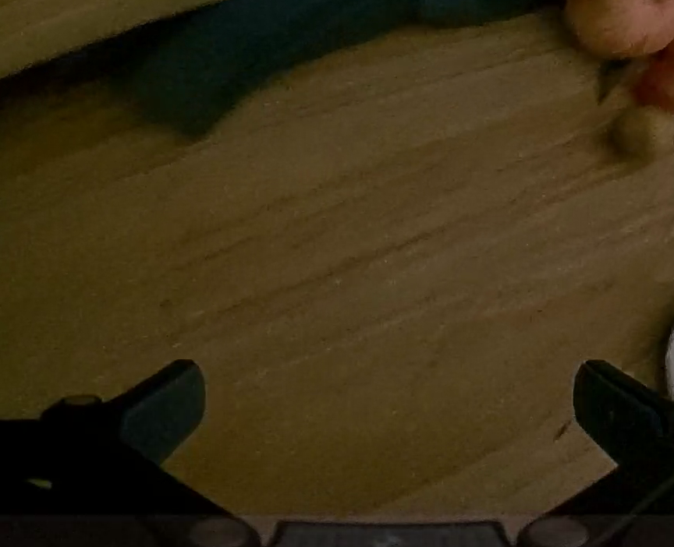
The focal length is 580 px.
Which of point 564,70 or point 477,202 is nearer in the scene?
point 477,202

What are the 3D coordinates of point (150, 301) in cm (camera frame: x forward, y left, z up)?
(22.1, 7.4, -1.2)

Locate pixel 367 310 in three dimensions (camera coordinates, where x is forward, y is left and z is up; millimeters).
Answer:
(223, -12, -14)

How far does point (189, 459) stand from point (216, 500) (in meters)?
0.02

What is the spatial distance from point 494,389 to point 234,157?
14.3 centimetres

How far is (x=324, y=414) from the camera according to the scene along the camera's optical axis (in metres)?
0.21

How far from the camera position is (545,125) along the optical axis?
0.817 ft

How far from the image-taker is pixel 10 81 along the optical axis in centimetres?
25.0

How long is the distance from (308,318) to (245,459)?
0.06 m

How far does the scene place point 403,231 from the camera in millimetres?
232

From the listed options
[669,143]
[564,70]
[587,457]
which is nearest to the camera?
[587,457]

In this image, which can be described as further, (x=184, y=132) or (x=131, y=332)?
(x=184, y=132)

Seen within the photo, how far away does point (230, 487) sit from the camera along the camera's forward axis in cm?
20.1

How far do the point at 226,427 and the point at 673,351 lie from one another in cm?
17.9

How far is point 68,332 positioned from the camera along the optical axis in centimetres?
21.6

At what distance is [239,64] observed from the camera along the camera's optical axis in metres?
0.22

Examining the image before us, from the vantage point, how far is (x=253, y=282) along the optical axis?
22.5cm

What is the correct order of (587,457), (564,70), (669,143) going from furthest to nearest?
(564,70) → (669,143) → (587,457)

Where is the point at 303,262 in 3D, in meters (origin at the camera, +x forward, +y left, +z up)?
(0.227, 0.013, 0.004)

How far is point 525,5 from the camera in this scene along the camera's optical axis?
261mm

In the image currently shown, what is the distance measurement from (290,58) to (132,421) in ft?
0.60

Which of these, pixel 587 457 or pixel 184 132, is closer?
pixel 587 457

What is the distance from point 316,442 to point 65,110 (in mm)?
187
